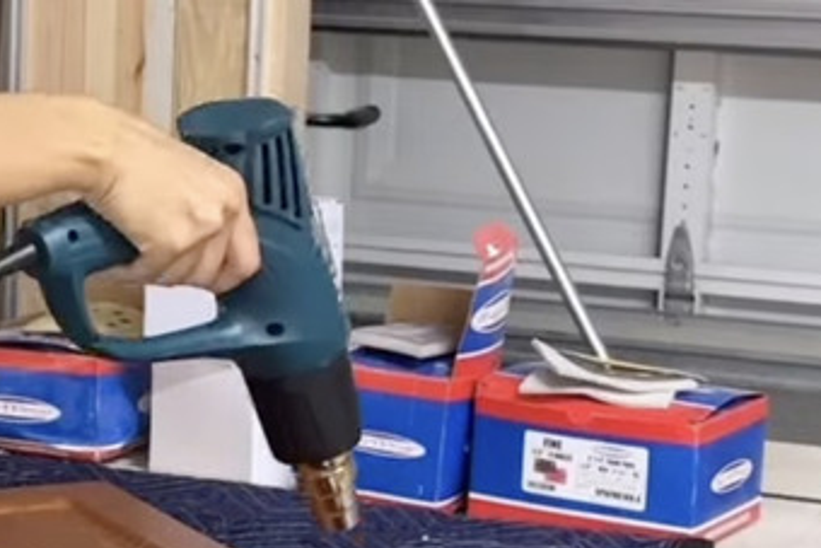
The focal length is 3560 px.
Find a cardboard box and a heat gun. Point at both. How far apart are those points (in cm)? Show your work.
Cardboard box: at (619, 459), depth ~ 241.4 cm
Heat gun: at (249, 315), depth ~ 190.9 cm
Gap across the image ~ 25.9 cm
Depth gap = 241.4 - 190.9 = 50.5 cm
Distance = sqrt(gap across the image**2 + depth gap**2) = sqrt(25.9**2 + 50.5**2) = 56.8 cm
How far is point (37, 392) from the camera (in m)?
2.650
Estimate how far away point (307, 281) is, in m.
1.906
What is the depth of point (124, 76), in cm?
318.5
